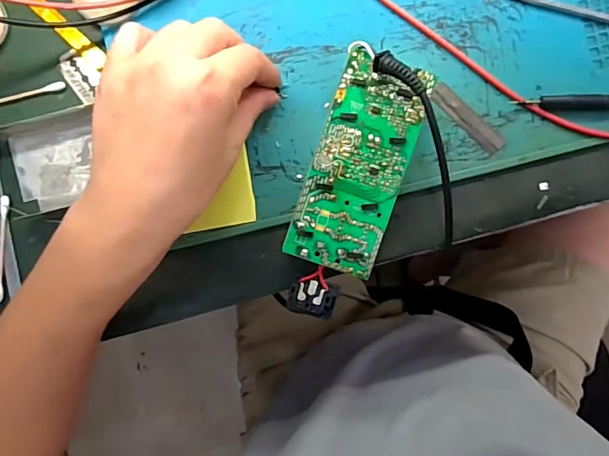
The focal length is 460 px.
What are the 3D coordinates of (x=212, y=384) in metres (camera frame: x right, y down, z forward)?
(-0.208, 0.357, 1.048)

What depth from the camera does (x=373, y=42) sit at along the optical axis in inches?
12.07

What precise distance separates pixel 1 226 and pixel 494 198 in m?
0.333

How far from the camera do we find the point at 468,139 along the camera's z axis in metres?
0.305

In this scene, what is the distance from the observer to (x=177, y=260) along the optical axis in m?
0.309

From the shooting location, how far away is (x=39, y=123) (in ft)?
1.019

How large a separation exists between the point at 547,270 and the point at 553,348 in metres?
0.097

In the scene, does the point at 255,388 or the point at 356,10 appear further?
the point at 255,388

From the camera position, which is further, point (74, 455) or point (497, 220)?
point (74, 455)

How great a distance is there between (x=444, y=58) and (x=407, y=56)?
24 mm

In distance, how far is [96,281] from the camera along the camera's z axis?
0.230 m

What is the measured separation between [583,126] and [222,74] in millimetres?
235

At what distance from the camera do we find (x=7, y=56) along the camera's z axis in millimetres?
311

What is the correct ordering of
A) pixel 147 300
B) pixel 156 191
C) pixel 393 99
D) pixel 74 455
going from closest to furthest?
1. pixel 156 191
2. pixel 393 99
3. pixel 147 300
4. pixel 74 455

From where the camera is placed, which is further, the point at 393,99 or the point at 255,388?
the point at 255,388

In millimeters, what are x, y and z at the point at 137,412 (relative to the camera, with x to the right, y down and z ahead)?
(-390, 434, 1078)

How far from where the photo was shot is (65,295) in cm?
23.4

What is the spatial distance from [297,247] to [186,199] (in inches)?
3.04

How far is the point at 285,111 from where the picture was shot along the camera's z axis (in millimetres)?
307

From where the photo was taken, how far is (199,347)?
1.049 metres

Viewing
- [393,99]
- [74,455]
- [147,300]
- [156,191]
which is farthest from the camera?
[74,455]

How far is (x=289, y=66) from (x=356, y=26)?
0.051 m

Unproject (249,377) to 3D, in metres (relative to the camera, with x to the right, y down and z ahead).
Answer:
(-0.069, 0.187, 0.578)
